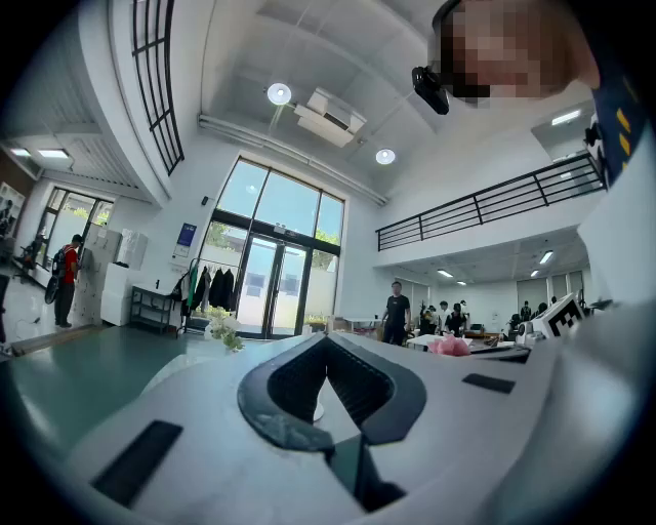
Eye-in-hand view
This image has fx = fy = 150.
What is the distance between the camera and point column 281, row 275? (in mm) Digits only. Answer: 3739
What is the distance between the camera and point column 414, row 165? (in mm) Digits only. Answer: 4268
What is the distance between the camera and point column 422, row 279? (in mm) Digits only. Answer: 5743
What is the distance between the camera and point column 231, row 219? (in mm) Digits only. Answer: 3192
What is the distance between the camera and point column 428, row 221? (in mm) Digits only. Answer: 3768
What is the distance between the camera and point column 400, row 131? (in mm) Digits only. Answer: 3505
